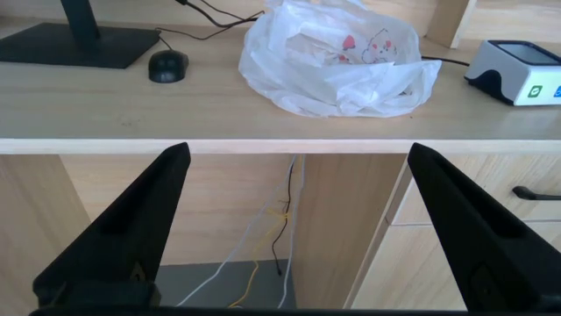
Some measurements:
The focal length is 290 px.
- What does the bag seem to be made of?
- Thin plastic
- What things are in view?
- A wooden counter with drawers, a white bag, a black mouse, a black stand, a white-and-black device, some cables and two black gripper fingers.
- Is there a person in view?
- No, nobody is visible.
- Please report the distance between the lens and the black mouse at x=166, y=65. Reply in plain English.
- Measured from the camera, the black mouse at x=166, y=65 is 41.1 cm away.
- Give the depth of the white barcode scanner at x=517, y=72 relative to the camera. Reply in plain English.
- The photo places the white barcode scanner at x=517, y=72 at a depth of 40.6 cm.
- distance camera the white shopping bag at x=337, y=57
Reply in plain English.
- The white shopping bag at x=337, y=57 sits 52.6 cm from the camera.
